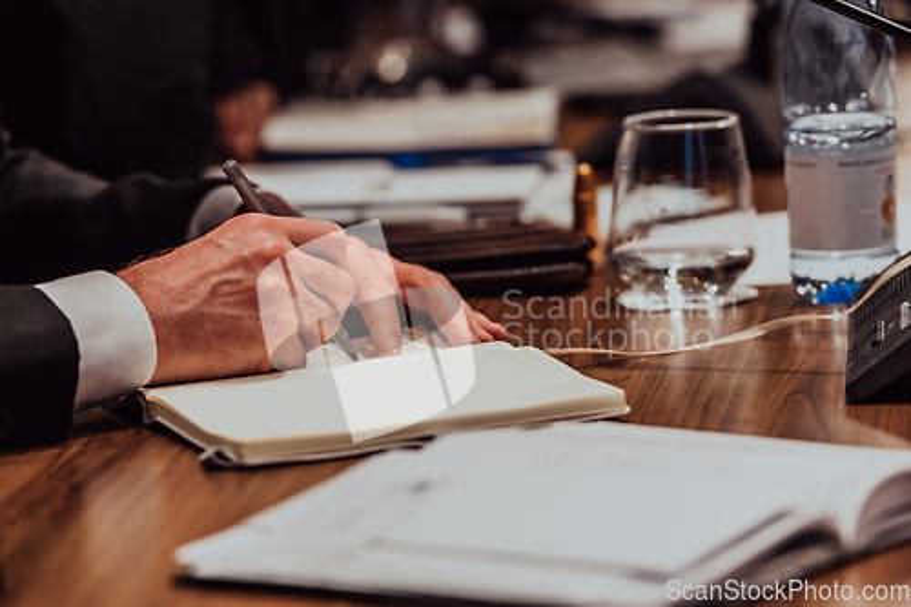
[INFO] distance between the black pen at (265, 210) and the white shirt cuff at (106, 336): 5.5 inches.
[INFO] range the open notebook at (376, 400) to the spot at (117, 514): 5.0 inches.
[INFO] distance between the spot at (605, 467) and the spot at (669, 509): 1.8 inches.
[INFO] distance from camera to the open notebook at (376, 400): 28.5 inches.
